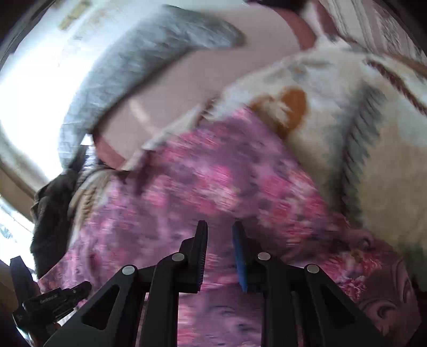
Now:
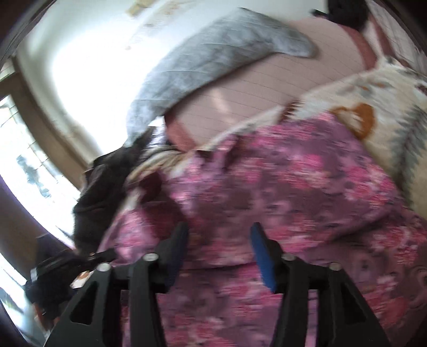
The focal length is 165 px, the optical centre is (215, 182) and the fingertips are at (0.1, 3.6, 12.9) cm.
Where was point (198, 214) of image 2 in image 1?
[119, 246]
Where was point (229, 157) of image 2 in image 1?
[142, 177]
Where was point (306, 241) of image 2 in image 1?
[208, 282]
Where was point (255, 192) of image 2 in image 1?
[162, 219]
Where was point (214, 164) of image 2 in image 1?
[129, 187]
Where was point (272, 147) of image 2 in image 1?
[181, 160]
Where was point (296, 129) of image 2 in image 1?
[205, 134]
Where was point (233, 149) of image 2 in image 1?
[146, 167]
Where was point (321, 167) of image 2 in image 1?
[230, 182]
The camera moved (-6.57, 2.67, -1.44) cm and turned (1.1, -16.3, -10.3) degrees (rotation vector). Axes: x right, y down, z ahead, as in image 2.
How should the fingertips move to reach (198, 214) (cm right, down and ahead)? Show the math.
Match in image 1: (119, 246)
Lens distortion: too large to triangulate
Depth ≈ 24.1 cm
Right of the camera = (x - centre x) · depth / focal length = (198 - 215) · 24.1 / 165 = -2.5 cm
Down from the camera = (y - centre y) · depth / focal length = (214 - 182) · 24.1 / 165 = 4.7 cm
Offset = (right, down, depth) - fingertips = (-2.5, 4.7, 24.1) - (0.1, 3.6, 12.9) = (-2.6, 1.1, 11.2) cm
Between the fingers? no
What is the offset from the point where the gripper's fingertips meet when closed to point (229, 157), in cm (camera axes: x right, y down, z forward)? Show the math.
Match in image 1: (142, 177)
Lens distortion: too large to triangulate
Depth ≈ 27.8 cm
Right of the camera = (x - centre x) · depth / focal length = (229 - 215) · 27.8 / 165 = 2.4 cm
Down from the camera = (y - centre y) · depth / focal length = (157 - 182) · 27.8 / 165 = -4.2 cm
Offset = (right, down, depth) - fingertips = (2.4, -4.2, 27.8) - (0.1, 3.6, 12.9) = (2.3, -7.8, 14.9) cm
Between the fingers? no
